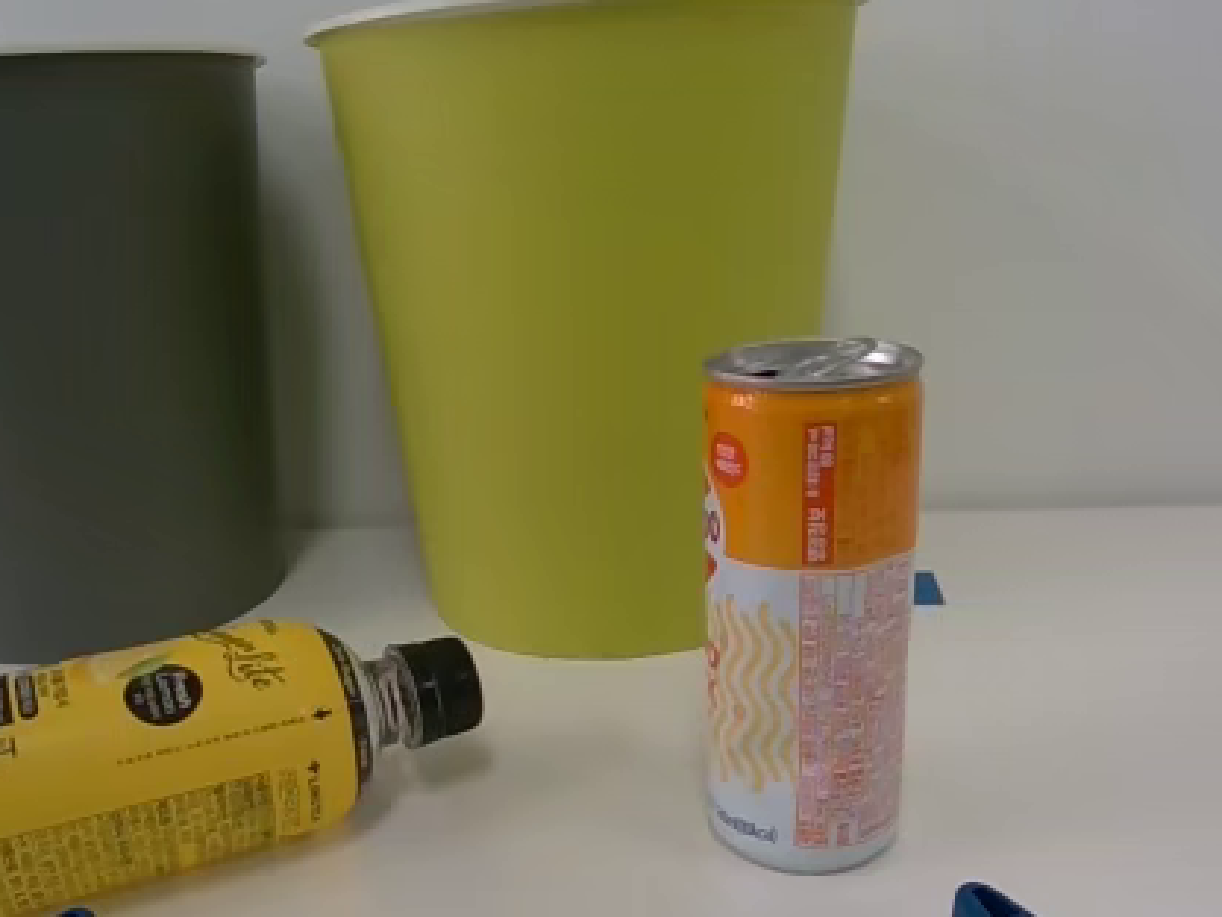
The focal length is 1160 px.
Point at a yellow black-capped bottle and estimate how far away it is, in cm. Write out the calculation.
Pixel: (107, 786)
Edges: (119, 654), (166, 876)
Span in pixels = sqrt((166 - 119)^2 + (876 - 654)^2) = 227 px
Actual span ≈ 6.2 cm
Distance = focal length * actual span / span in pixels = 1160 * 6.2 / 227 = 31.7 cm
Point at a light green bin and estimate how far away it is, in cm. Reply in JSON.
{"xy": [597, 301], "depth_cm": 39.3}
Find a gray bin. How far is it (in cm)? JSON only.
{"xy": [57, 345], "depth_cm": 43.3}
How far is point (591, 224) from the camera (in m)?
0.382
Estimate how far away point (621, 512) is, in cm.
42.7
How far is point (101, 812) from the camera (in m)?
0.295
